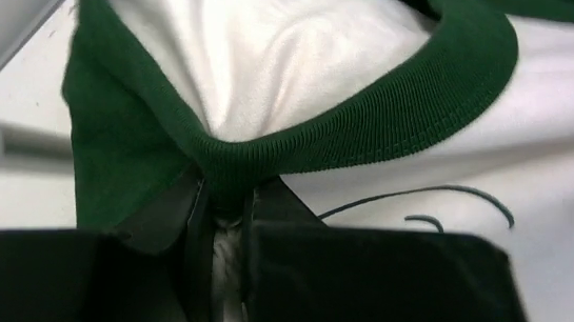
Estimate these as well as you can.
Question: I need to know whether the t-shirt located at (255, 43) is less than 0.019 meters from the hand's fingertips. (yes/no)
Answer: no

